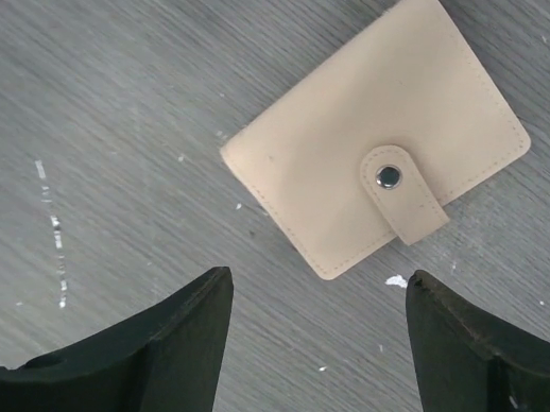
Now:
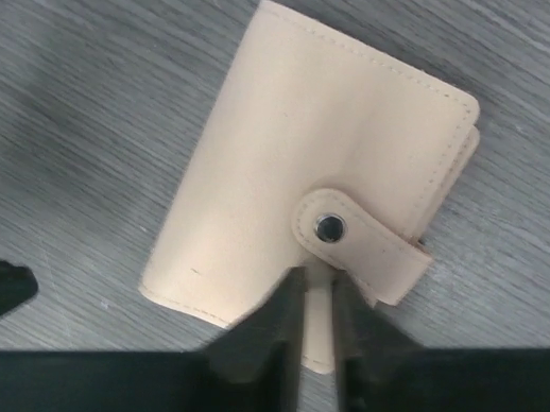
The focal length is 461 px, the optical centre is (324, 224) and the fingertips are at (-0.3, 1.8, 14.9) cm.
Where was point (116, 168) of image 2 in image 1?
[206, 39]
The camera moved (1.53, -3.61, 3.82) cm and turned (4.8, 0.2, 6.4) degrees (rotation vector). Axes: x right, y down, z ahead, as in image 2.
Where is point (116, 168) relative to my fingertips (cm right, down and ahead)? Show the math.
Match in image 1: (206, 39)
Lens distortion: small
Corrected for the turn = (206, 39) rotated by (-4.8, -0.2, -6.4) degrees = (190, 96)
Disparity in x = 190 - 116 = 74 px
Pixels from centre = 190 - 324 = -134 px
Depth = (focal length * move right - pixels from centre * move ahead) / disparity = (461 * 1.53 - (-134) * 3.82) / 74 = (705.33 - (-511.88)) / 74 = 1217.21 / 74 = 16.4 cm
Right of the camera = (x - centre x) * depth / focal length = (116 - 324) * 16.4 / 461 = -7.4 cm
Down from the camera = (y - centre y) * depth / focal length = (168 - 224) * 16.4 / 461 = -2.0 cm
Offset = (right, down, depth) - fingertips = (-7.4, -2.0, 16.4) - (-0.3, 1.8, 14.9) = (-7.1, -3.8, 1.5) cm
Between the fingers? no
